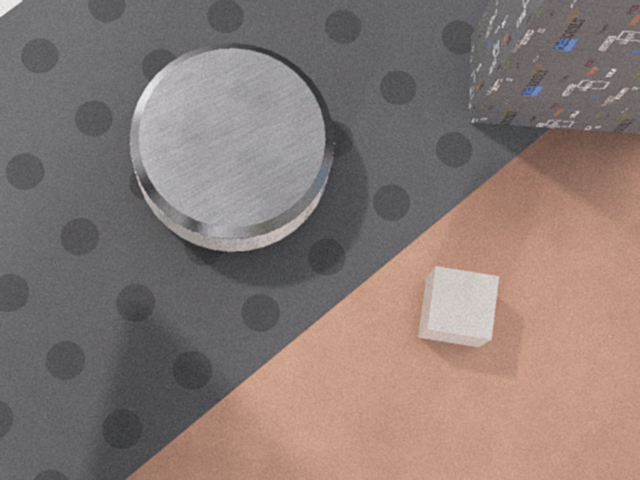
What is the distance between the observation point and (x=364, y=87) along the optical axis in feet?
1.732

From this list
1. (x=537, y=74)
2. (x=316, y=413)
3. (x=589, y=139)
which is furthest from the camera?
(x=589, y=139)

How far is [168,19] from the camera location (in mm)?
529

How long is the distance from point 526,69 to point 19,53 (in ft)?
0.737

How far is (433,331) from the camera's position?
19.00 inches

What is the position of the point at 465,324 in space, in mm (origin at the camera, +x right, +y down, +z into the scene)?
(60, 35, 481)

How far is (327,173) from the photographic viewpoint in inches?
19.13

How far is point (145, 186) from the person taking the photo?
479 mm

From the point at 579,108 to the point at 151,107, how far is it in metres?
0.182

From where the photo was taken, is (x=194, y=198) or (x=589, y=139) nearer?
(x=194, y=198)

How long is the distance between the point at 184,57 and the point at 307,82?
53 millimetres

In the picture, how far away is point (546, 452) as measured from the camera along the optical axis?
0.499m

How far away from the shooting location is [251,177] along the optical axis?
1.574 feet

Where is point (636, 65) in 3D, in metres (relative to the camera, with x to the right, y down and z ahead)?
(0.122, -0.067, 0.449)

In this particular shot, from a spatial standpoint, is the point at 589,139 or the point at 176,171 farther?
the point at 589,139

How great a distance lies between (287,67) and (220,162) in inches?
1.97

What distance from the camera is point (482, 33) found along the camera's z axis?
50.6 centimetres
